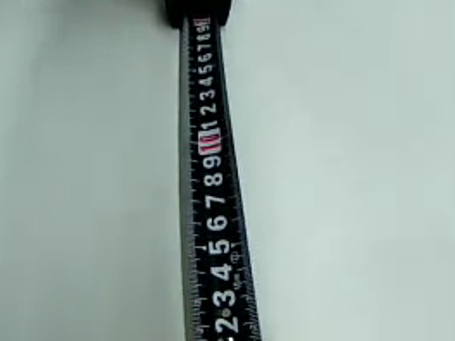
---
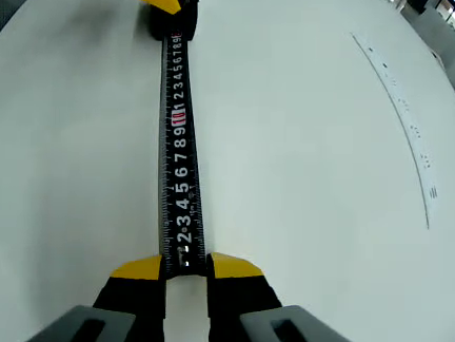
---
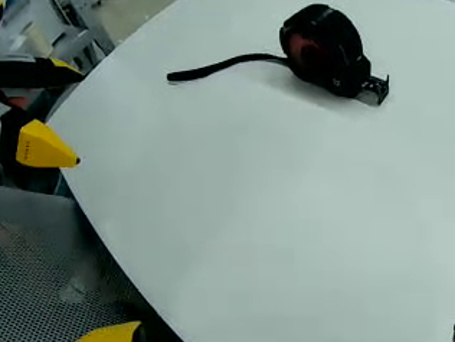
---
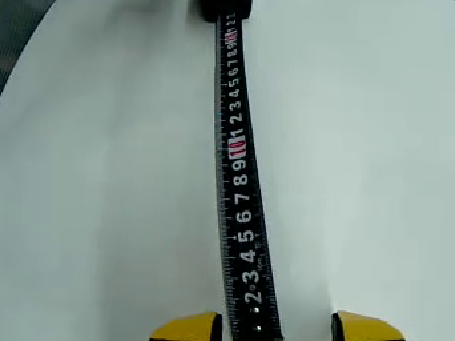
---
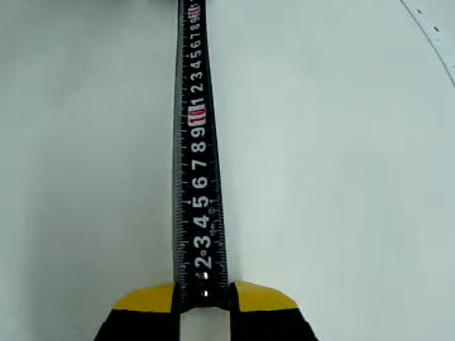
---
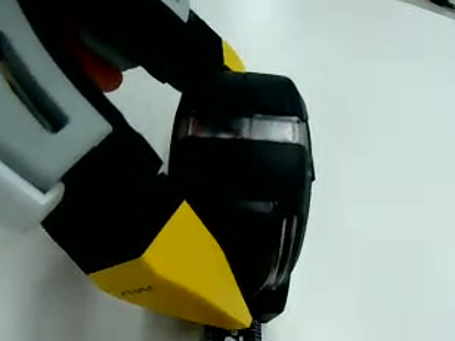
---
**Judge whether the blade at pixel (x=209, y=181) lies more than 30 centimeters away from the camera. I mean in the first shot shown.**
nope

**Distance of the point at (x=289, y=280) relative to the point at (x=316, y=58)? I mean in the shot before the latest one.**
about 16.2 centimeters

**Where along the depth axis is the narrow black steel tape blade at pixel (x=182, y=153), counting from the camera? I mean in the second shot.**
about 13.9 centimeters

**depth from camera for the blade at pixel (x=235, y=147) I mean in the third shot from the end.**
about 16.0 centimeters

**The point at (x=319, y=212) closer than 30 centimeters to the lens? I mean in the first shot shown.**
yep

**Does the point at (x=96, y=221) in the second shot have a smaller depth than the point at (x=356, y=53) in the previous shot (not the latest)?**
yep

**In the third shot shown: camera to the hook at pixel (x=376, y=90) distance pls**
about 26.6 centimeters

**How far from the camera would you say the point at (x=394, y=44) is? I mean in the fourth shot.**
about 19.3 centimeters

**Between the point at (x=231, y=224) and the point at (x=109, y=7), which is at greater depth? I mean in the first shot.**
the point at (x=109, y=7)

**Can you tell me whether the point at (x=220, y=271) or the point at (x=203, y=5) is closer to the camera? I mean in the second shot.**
the point at (x=220, y=271)

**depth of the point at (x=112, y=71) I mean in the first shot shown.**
about 20.7 centimeters

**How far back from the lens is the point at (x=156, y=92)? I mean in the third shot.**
about 42.5 centimeters

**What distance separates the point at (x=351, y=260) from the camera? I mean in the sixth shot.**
about 15.1 centimeters

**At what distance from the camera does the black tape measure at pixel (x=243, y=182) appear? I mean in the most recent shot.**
about 8.5 centimeters

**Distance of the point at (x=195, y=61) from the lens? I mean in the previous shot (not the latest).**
about 16.5 centimeters

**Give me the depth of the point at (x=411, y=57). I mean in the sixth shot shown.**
about 30.4 centimeters

